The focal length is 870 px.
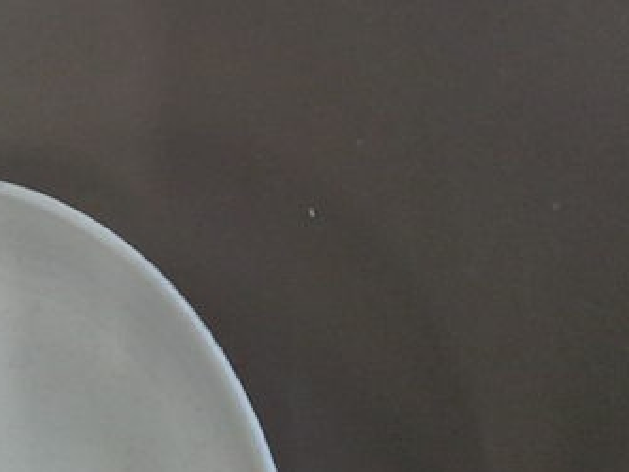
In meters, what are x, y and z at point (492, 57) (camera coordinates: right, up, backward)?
(0.041, 0.041, -0.206)

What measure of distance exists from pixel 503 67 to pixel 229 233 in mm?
76

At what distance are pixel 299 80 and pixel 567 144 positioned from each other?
66 millimetres

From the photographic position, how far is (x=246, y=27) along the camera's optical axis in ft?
0.740

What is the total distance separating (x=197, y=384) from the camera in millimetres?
205

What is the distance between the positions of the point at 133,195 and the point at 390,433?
8.9cm

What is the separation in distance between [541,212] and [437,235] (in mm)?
23

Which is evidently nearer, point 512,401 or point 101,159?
point 512,401

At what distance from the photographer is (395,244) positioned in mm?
207

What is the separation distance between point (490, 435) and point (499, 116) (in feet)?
0.232

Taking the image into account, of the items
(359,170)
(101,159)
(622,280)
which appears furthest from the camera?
(101,159)

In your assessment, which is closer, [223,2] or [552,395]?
[552,395]

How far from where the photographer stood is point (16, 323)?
229 millimetres

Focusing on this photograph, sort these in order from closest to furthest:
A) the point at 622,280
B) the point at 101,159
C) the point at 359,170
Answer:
the point at 622,280
the point at 359,170
the point at 101,159

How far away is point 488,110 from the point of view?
8.04 inches

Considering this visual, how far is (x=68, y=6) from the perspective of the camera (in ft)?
0.799

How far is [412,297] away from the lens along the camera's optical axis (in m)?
0.204

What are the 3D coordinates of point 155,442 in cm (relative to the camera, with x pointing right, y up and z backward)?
(-3.9, -5.0, -21.2)

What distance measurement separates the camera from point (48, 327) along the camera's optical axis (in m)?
0.225

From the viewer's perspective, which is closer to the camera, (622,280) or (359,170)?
(622,280)

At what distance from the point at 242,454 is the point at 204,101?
0.090 metres

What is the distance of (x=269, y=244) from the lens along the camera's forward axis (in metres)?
0.216

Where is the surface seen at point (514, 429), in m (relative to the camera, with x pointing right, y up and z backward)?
(0.042, -0.041, -0.194)
